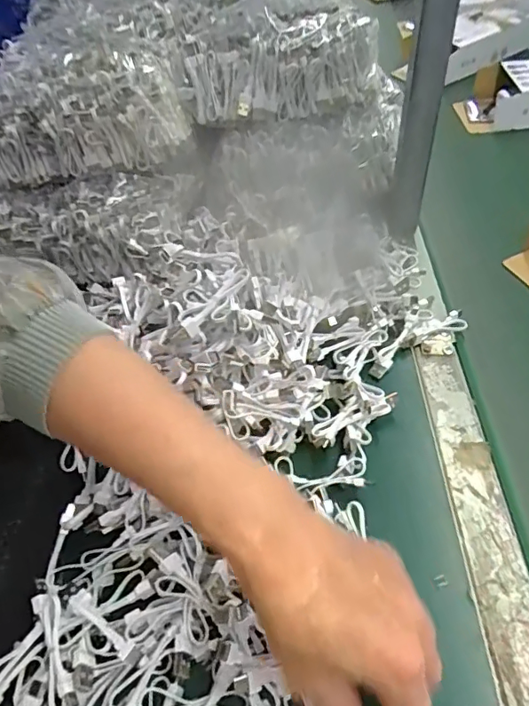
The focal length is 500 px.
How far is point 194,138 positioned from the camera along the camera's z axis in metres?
0.552

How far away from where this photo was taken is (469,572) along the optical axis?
346mm

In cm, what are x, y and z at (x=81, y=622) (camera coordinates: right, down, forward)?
(-11.8, 17.4, 33.5)

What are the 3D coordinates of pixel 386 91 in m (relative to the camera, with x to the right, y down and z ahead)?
(0.157, -0.335, 0.630)

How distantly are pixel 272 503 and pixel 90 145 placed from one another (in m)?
0.412

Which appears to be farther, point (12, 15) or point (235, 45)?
point (12, 15)

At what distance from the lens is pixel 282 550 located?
226 millimetres

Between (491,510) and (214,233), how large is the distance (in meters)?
0.316

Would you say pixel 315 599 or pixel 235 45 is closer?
pixel 315 599

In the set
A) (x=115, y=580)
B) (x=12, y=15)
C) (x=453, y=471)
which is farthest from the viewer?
(x=12, y=15)

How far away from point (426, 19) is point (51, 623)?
1.678 ft

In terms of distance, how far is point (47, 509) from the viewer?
382 millimetres

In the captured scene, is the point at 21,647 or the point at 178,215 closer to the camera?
the point at 21,647

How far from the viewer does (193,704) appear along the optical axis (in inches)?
12.10

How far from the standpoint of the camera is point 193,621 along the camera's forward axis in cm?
33.0

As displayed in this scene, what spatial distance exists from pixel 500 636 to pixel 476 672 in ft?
0.100

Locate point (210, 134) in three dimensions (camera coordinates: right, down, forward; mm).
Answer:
(-59, -243, 558)

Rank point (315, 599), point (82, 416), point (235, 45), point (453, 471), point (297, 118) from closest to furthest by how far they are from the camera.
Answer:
point (315, 599) < point (82, 416) < point (453, 471) < point (235, 45) < point (297, 118)

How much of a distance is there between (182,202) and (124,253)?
0.089 meters

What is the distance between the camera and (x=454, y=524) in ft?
1.208

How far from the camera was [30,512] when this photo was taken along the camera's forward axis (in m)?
0.380

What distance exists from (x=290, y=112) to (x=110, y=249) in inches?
9.96

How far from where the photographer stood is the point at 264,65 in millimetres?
514
